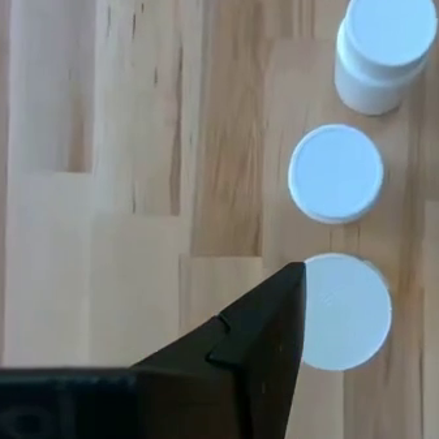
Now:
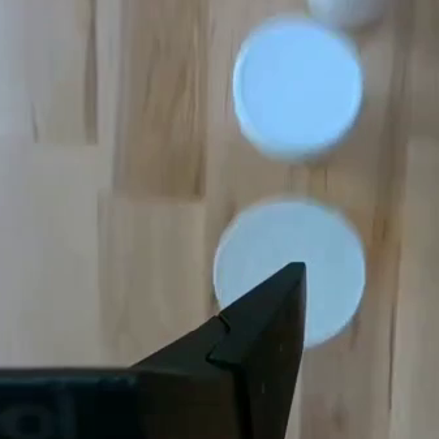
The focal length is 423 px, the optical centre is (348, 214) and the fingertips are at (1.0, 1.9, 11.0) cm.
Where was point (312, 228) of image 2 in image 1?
[349, 276]
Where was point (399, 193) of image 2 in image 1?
[420, 247]
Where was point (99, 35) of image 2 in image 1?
[183, 130]
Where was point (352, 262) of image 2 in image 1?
[380, 302]
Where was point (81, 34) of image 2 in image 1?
[169, 129]
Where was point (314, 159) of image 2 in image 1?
[349, 221]
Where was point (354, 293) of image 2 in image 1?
[383, 327]
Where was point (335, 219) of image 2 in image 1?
[366, 269]
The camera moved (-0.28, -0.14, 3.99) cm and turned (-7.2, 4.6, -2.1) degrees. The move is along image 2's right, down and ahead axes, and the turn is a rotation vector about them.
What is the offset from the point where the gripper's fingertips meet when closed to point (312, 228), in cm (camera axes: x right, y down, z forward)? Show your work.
Match in image 1: (349, 276)
Lens distortion: small
Without the rotation = (349, 276) rotated by (7.2, -4.6, 2.1) degrees = (314, 222)
Disparity in y = 222 - 228 = -6 px, too small to triangulate
Depth by eye ≈ 12.4 cm
Right of the camera = (x - centre x) × depth / focal length = (312 - 348) × 12.4 / 423 = -1.1 cm
Down from the camera = (y - centre y) × depth / focal length = (228 - 214) × 12.4 / 423 = 0.4 cm
Offset = (right, down, depth) - fingertips = (-1.1, 0.4, 12.4) - (1.0, 1.9, 11.0) = (-2.1, -1.5, 1.4) cm
Between the fingers? no
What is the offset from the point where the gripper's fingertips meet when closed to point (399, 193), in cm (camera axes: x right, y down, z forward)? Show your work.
Match in image 1: (420, 247)
Lens distortion: small
Without the rotation = (420, 247) rotated by (7.2, -4.6, 2.1) degrees = (385, 196)
Disparity in x = 385 - 399 = -14 px
Pixels from centre = 385 - 348 = 37 px
Depth = (focal length × move right - pixels from centre × move ahead) / disparity = (423 × (-0.28) - 37 × 3.99) / (-14) = (-118.44 - 147.63) / (-14) = -266.07 / (-14) = 19.0 cm
Right of the camera = (x - centre x) × depth / focal length = (399 - 348) × 19.0 / 423 = 2.3 cm
Down from the camera = (y - centre y) × depth / focal length = (193 - 214) × 19.0 / 423 = -0.9 cm
Offset = (right, down, depth) - fingertips = (2.3, -0.9, 19.0) - (1.0, 1.9, 11.0) = (1.3, -2.8, 8.0) cm
Between the fingers? no
